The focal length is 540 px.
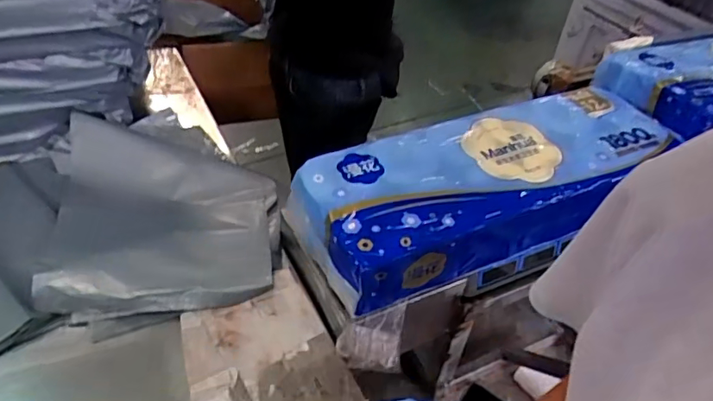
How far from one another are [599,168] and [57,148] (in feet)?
3.11

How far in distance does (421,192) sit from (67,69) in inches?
24.86

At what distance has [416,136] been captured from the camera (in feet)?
2.70

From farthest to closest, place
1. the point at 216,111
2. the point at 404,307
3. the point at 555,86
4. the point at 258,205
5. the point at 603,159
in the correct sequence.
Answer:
the point at 216,111 → the point at 555,86 → the point at 258,205 → the point at 603,159 → the point at 404,307

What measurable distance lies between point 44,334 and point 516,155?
0.72 m

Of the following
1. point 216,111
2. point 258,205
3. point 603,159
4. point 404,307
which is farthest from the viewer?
point 216,111

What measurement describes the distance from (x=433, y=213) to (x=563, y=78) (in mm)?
629

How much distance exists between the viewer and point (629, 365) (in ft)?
0.94

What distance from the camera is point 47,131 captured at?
0.98 m

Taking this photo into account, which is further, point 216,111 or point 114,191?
point 216,111

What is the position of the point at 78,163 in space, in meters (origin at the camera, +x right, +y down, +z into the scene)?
(-0.475, -0.063, 0.919)

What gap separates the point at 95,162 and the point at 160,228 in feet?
0.64

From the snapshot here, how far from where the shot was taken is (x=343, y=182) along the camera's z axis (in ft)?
2.44

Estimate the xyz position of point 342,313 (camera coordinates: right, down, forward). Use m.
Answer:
(-0.020, 0.155, 0.738)

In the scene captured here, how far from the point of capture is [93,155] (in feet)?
3.04

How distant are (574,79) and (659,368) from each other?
0.98m

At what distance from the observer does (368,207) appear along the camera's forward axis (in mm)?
706

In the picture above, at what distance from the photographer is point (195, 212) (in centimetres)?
89.1

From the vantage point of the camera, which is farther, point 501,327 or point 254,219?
point 501,327

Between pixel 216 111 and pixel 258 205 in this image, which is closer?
pixel 258 205

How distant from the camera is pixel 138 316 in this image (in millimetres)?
767

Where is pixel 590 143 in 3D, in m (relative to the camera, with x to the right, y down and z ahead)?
(0.376, -0.091, 0.863)

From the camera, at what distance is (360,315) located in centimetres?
71.1
